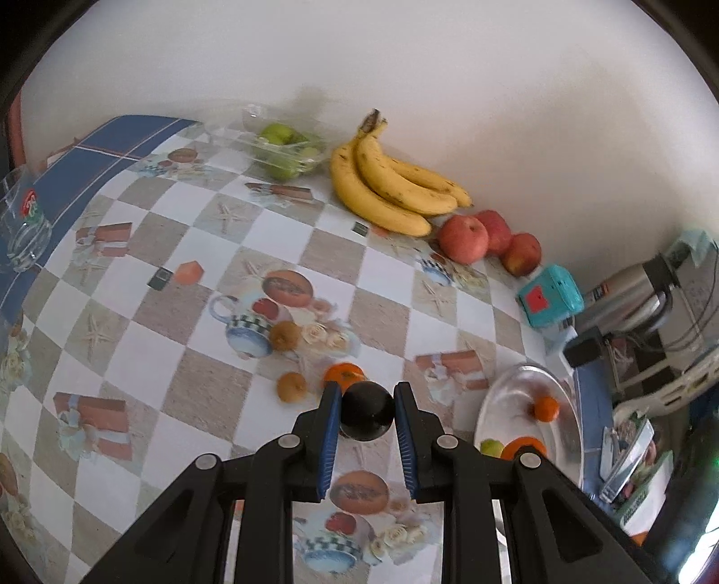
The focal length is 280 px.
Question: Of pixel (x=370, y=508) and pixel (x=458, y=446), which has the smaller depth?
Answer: Pixel (x=458, y=446)

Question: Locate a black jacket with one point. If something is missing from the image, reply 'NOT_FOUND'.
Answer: NOT_FOUND

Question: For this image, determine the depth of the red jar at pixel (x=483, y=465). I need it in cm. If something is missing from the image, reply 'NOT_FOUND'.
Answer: NOT_FOUND

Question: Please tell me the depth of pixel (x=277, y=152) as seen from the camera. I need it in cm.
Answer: 28.7 centimeters

